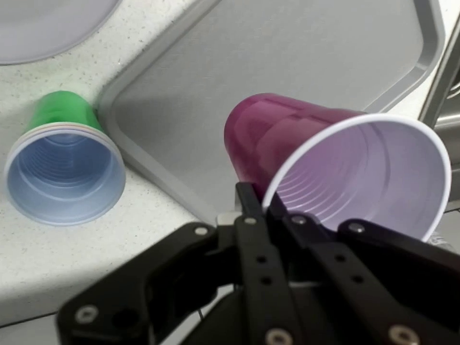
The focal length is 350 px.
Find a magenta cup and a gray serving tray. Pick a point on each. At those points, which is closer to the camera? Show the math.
Magenta cup: at (351, 164), depth ≈ 19.8 cm
Gray serving tray: at (334, 53), depth ≈ 44.4 cm
Depths: 19.8 < 44.4
Answer: magenta cup
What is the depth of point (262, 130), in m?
0.176
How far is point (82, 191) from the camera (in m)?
0.322
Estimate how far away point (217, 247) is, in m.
0.121
